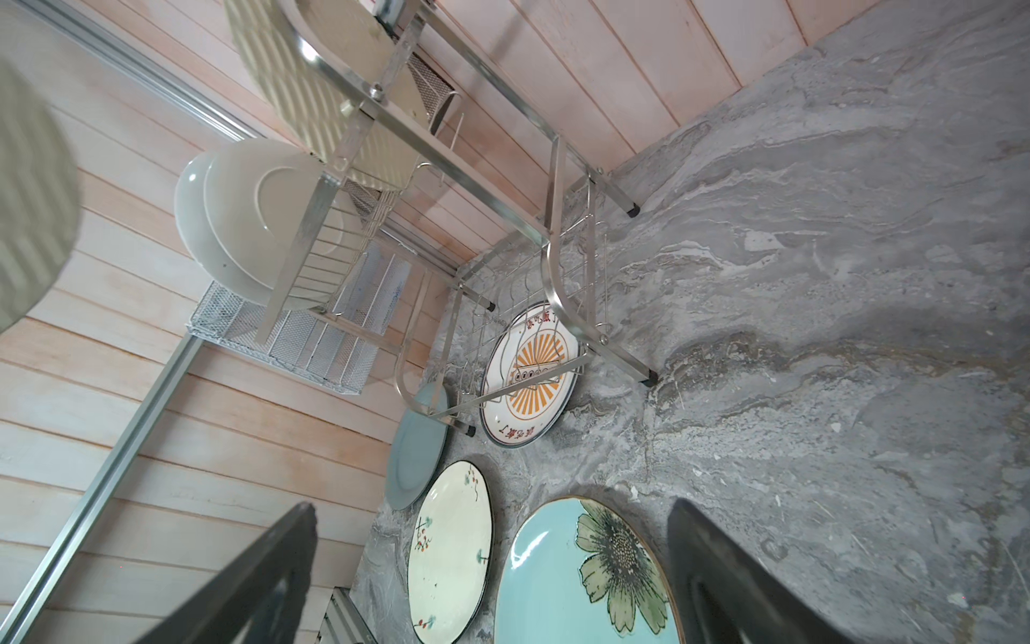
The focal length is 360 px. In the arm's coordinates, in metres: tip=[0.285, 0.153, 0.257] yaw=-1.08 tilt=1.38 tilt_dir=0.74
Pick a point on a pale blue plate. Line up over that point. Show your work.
Pale blue plate: pixel (545, 611)
Where the gripper would land: (843, 627)
Gap right in the picture ≈ -0.229 m
Gap up in the picture ≈ 0.029 m
Picture right, in the arm's axes = (cos(yaw), sin(yaw)) = (cos(-1.08), sin(-1.08)) = (0.471, -0.882)
Picture up, in the arm's axes = (-sin(yaw), cos(yaw)) = (0.882, 0.471)
Move = gap right · picture right + gap up · picture up = -0.229 · (0.471, -0.882) + 0.029 · (0.882, 0.471) = (-0.082, 0.216) m
Goal = tip + move = (0.285, 0.153) + (-0.082, 0.216) = (0.203, 0.369) m
Distance to move = √((-0.082)² + 0.216²) = 0.231 m
Lined up already (within 0.02 m)? 0.231 ≥ 0.02, so no
